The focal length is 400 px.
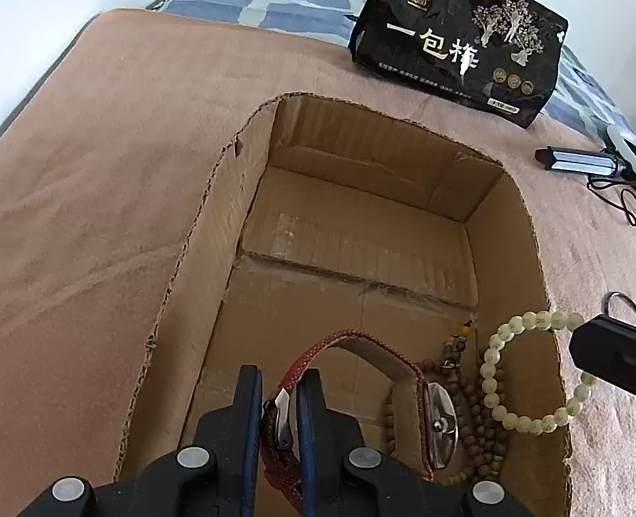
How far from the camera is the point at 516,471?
159 mm

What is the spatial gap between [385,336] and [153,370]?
13.1 centimetres

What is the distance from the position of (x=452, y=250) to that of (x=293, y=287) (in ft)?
0.392

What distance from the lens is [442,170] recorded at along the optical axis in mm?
262

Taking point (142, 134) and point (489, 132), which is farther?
point (489, 132)

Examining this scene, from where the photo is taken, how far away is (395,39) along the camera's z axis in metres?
0.362

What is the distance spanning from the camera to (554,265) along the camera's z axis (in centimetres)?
30.2

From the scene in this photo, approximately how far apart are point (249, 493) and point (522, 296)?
0.191m

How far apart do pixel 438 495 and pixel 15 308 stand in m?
0.218

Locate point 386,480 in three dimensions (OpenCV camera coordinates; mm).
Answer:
(15, 44, 71)

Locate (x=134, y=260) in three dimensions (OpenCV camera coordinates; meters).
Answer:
(-0.103, 0.000, 0.211)

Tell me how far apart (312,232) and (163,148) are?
4.95 inches

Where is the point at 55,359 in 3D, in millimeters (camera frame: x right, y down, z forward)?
(-131, 50, 167)

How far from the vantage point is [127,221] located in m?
0.225

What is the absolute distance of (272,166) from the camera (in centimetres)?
27.4

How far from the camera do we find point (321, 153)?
10.50 inches

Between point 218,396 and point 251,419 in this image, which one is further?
point 218,396

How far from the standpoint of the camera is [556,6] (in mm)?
1159

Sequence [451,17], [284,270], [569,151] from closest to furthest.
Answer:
[284,270], [451,17], [569,151]

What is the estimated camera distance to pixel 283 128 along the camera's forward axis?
253 mm

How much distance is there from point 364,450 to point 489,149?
0.374 m

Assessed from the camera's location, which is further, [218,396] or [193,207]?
[193,207]

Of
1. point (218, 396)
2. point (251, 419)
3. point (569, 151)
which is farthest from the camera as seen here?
point (569, 151)
